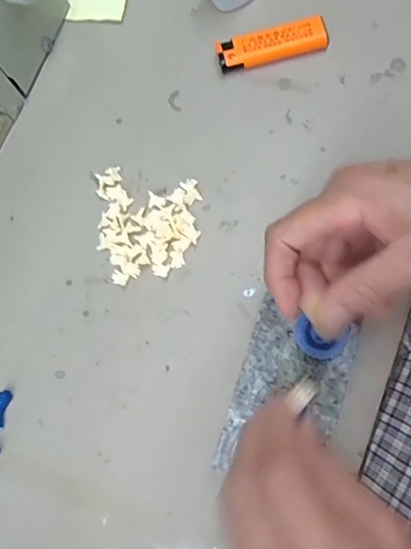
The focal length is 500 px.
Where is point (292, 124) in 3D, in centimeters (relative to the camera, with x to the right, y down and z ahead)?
(6.2, -10.7, 34.8)

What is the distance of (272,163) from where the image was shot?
344 millimetres

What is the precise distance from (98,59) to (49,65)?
3.8 centimetres

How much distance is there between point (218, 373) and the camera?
0.316 m

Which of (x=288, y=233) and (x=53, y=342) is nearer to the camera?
(x=288, y=233)

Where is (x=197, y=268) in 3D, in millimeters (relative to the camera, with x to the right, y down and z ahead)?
(-5, -4, 332)

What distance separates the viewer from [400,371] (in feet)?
1.141

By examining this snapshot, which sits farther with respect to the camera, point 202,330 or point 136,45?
point 136,45

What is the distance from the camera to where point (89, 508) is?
305 millimetres

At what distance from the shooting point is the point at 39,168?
366 mm

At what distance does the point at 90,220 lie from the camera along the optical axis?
34.9 centimetres

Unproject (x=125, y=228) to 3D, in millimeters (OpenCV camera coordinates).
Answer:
(-55, -32, 342)

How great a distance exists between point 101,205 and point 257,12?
0.193 m

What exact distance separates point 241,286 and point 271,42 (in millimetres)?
180

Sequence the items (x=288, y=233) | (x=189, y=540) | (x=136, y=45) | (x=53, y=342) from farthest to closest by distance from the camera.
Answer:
1. (x=136, y=45)
2. (x=53, y=342)
3. (x=189, y=540)
4. (x=288, y=233)

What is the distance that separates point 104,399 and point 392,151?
25.5 cm

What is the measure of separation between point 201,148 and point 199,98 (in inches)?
1.65

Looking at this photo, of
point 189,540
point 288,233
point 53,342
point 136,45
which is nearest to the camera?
point 288,233

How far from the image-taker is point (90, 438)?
12.47 inches

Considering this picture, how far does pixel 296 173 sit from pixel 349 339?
121mm

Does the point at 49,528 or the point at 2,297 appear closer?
the point at 49,528

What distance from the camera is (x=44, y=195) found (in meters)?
0.362

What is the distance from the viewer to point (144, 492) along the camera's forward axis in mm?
303
